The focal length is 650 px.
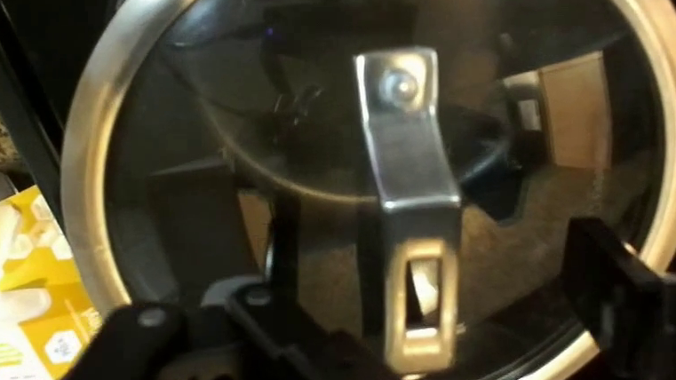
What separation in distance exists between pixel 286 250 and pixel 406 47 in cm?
6.3

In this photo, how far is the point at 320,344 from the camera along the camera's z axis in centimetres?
9.9

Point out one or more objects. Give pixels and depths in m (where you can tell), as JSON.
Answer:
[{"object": "glass lid", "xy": [298, 137]}, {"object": "bent metal strap handle", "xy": [413, 163], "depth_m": 0.146}]

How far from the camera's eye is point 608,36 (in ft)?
0.56

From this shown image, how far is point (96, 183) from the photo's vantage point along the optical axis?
0.563 feet

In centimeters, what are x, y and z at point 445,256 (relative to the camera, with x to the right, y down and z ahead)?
(2.4, 1.5, 14.6)

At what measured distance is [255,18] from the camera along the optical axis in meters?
0.16

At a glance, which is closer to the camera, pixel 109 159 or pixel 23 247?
pixel 109 159

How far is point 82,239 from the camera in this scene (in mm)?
179

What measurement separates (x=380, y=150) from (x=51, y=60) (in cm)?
20.9

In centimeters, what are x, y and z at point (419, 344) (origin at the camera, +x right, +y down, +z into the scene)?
(1.9, 3.7, 15.7)

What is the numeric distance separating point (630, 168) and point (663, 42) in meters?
0.04

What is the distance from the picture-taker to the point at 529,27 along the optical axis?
0.17 meters

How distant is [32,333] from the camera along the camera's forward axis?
375 millimetres

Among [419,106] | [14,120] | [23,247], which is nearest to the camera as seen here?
[419,106]

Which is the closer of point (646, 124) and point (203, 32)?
point (203, 32)

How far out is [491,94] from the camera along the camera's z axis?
0.18 meters

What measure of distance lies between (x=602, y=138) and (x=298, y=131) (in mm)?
87
